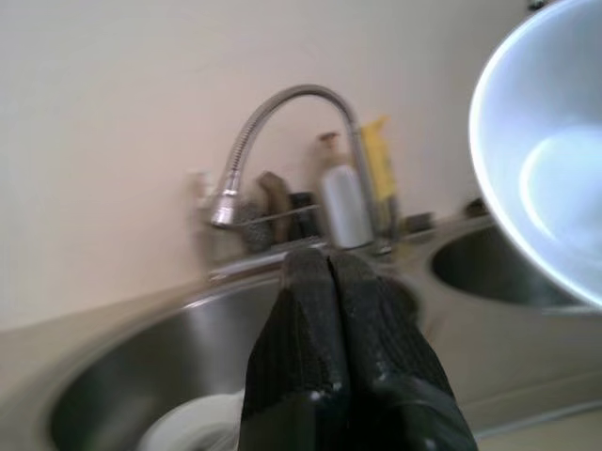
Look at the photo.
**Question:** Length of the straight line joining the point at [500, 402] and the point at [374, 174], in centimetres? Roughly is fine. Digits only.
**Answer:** 45

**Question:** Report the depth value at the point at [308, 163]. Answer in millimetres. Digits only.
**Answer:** 645

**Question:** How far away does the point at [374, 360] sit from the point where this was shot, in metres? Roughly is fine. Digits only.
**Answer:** 0.06

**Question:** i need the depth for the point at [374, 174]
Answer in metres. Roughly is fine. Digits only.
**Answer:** 0.61

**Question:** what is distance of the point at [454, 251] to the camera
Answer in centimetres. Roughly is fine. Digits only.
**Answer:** 54

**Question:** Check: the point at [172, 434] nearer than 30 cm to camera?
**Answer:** No

